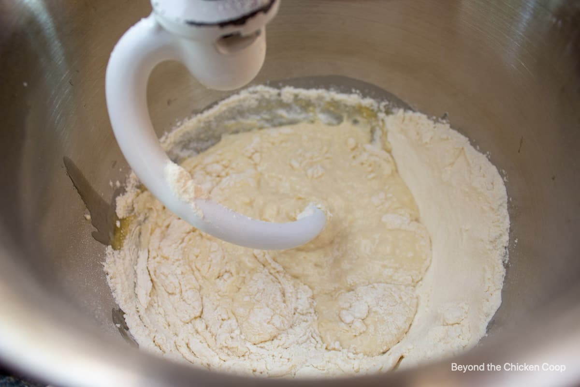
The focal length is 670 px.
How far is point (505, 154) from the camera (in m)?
0.296
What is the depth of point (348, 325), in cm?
27.7
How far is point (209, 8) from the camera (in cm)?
20.3
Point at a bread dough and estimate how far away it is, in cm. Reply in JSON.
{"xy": [322, 273], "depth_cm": 29.6}
